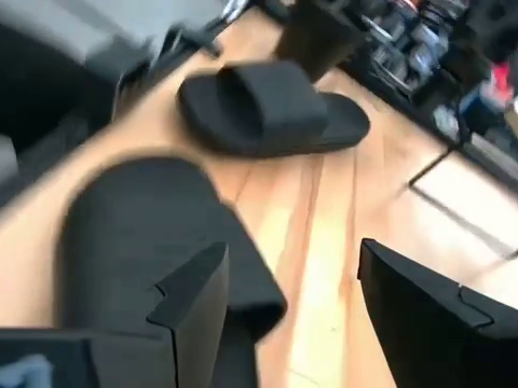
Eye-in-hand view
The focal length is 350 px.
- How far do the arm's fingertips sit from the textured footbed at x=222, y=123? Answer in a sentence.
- It's 20.8 centimetres.
